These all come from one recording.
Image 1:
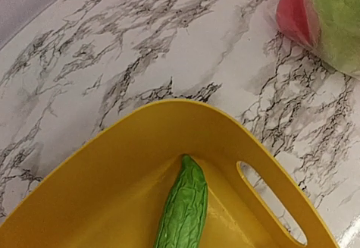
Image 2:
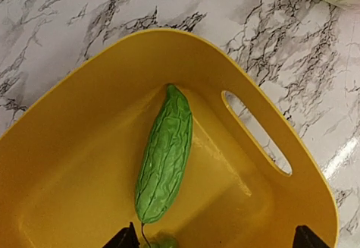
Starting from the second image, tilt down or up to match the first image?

Up

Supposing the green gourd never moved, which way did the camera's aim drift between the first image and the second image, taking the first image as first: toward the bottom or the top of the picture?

The bottom

